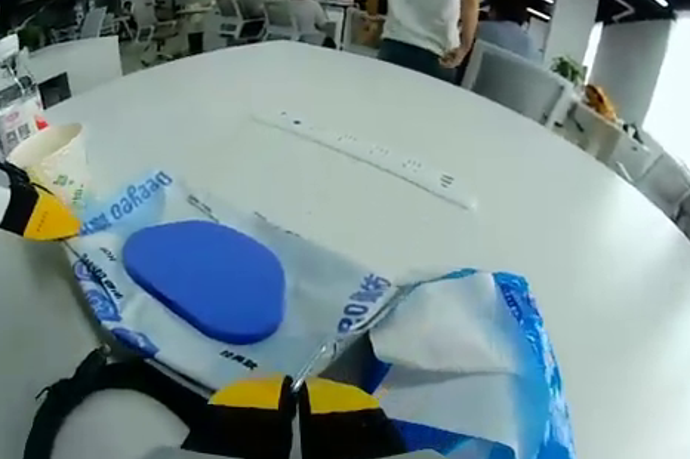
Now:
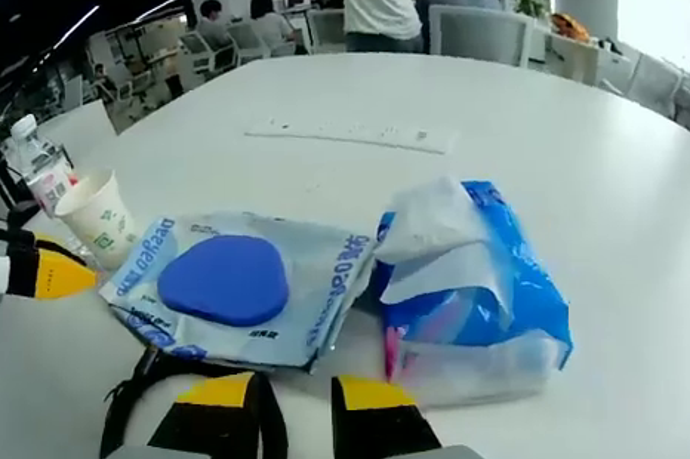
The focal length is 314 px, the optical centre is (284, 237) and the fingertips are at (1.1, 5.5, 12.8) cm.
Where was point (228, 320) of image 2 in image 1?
[200, 324]
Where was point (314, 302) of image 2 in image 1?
[310, 344]
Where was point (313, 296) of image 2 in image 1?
[311, 337]
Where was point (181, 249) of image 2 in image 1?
[168, 217]
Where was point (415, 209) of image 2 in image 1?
[439, 308]
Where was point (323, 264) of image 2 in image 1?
[331, 299]
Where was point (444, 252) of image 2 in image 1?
[463, 375]
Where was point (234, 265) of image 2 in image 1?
[227, 264]
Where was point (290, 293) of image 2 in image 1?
[284, 321]
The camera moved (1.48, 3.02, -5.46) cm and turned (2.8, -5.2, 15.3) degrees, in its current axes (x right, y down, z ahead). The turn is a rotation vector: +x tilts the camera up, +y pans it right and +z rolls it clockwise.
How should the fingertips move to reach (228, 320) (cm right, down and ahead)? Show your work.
Match in image 1: (200, 324)
Lens distortion: too large to triangulate
Estimated depth ≈ 20.0 cm
Right of the camera ≈ -3.7 cm
Down from the camera ≈ 5.5 cm
Offset = (right, down, depth) - fingertips = (-3.7, 5.5, 20.0) - (1.1, 5.5, 12.8) = (-4.8, 0.0, 7.2) cm
Between the fingers? no
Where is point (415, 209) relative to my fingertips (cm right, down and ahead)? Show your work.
Match in image 1: (439, 308)
Lens distortion: too large to triangulate
Estimated depth ≈ 15.9 cm
Right of the camera ≈ 7.1 cm
Down from the camera ≈ -1.5 cm
Offset = (right, down, depth) - fingertips = (7.1, -1.5, 15.9) - (1.1, 5.5, 12.8) = (6.0, -7.0, 3.1) cm
Between the fingers? no
